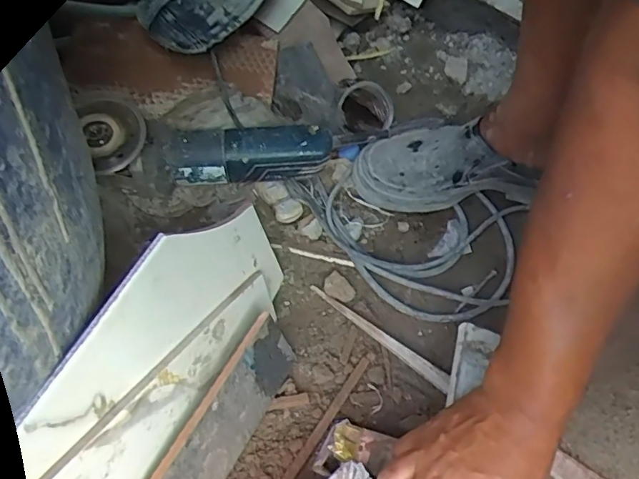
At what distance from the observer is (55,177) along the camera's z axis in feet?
0.98

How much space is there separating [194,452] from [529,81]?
0.45 m

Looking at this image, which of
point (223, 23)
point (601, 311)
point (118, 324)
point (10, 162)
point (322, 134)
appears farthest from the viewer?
point (223, 23)

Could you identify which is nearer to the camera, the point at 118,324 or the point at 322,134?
the point at 118,324

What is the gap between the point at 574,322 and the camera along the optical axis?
13.27 inches

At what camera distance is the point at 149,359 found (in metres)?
0.41

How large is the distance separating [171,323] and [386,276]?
0.25 metres

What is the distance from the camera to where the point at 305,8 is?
734mm

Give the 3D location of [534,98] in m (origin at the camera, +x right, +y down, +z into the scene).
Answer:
(0.209, -0.138, 0.509)

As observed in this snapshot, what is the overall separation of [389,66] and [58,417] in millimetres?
629

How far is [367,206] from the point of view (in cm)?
62.0

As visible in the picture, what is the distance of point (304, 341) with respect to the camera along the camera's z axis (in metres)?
0.55

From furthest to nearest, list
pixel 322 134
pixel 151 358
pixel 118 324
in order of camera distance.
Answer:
pixel 322 134 > pixel 151 358 > pixel 118 324

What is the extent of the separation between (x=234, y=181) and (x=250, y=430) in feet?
0.90

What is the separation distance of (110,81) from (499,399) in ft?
2.01

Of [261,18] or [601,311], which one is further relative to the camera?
[261,18]

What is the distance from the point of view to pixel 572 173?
1.025 feet

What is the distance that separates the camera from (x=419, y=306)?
575mm

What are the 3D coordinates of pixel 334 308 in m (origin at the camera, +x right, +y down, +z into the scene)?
(0.016, 0.076, 0.574)

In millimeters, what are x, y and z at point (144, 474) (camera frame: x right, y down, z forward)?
(-134, 179, 399)

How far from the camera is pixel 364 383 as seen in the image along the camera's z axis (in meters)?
0.53

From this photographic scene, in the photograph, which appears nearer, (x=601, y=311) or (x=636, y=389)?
(x=601, y=311)

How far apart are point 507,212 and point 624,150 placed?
334mm
